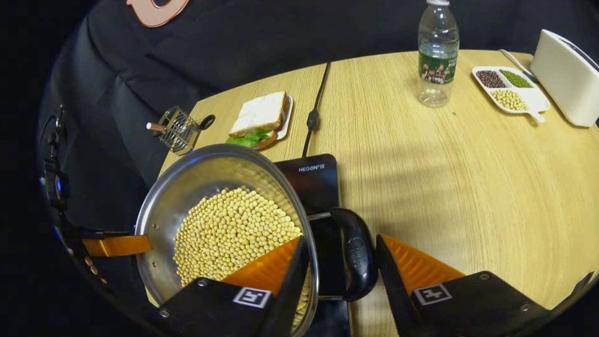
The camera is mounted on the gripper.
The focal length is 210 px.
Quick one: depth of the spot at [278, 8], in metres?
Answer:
0.349 metres
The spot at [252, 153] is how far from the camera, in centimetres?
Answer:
20.3 centimetres
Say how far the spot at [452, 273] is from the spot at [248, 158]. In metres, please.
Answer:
0.205 metres
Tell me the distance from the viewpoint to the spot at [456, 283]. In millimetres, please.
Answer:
58 millimetres
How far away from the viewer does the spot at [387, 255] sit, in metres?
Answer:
0.110 metres
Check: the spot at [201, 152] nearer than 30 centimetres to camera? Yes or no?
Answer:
yes
